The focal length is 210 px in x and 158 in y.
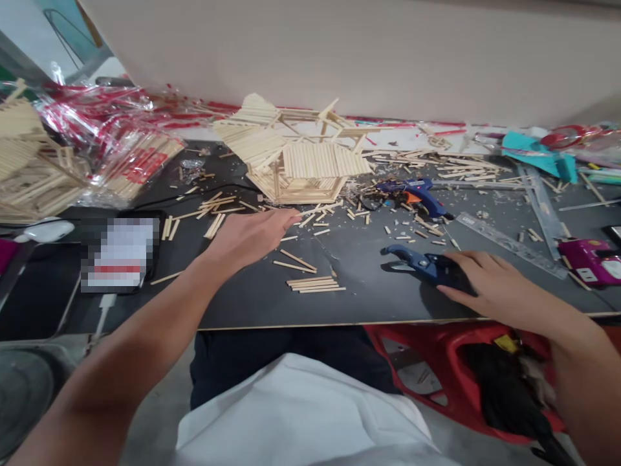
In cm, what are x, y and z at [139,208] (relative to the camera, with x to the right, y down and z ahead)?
(-28.1, -5.4, 32.0)

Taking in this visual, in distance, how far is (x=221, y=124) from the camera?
282mm

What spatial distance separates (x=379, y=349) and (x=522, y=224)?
2.331ft

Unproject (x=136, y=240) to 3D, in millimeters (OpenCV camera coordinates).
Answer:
(-266, 16, 296)

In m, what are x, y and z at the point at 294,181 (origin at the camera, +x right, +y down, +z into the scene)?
(-0.031, -0.129, 0.389)

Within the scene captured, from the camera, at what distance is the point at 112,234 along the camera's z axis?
0.27 metres

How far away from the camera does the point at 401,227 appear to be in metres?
0.38

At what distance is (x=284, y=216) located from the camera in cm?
25.0

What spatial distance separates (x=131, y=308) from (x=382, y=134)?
653 mm

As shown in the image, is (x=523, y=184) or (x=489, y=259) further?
(x=523, y=184)

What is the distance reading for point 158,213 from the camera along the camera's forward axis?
0.33 meters

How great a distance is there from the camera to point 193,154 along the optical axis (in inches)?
15.81

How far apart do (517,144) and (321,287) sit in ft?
2.12

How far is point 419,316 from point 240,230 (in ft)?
0.99

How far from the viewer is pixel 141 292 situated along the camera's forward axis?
26.7 cm

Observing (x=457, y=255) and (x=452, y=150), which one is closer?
(x=457, y=255)

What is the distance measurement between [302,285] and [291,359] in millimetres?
151

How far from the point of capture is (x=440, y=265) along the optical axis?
344 mm

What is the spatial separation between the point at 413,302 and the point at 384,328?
0.52 meters

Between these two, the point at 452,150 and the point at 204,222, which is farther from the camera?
the point at 452,150

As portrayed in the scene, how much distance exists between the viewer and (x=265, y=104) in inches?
12.62
